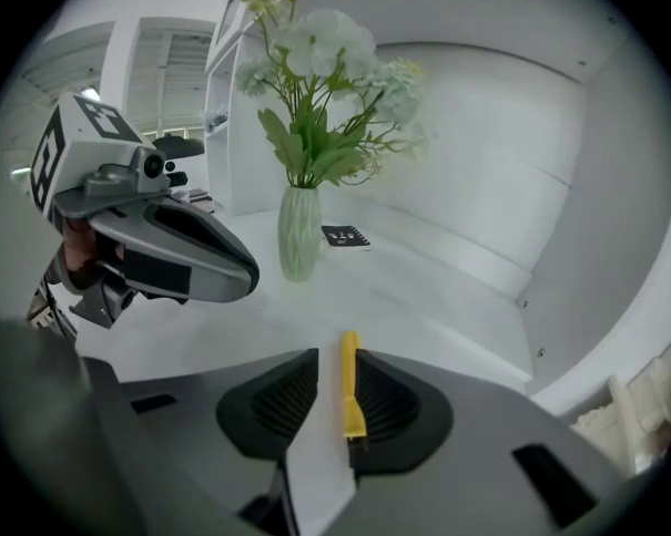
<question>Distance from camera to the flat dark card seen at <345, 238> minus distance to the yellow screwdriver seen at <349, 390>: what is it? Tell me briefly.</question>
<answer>My estimate is 0.205 m.</answer>
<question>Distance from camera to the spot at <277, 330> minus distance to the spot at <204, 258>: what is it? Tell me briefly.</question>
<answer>My estimate is 0.087 m.</answer>
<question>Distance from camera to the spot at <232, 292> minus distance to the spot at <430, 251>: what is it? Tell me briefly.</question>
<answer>My estimate is -0.252 m.</answer>
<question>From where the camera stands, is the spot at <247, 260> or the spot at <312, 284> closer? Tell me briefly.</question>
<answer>The spot at <247, 260> is closest.</answer>
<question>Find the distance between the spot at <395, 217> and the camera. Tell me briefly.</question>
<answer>0.372 m.</answer>
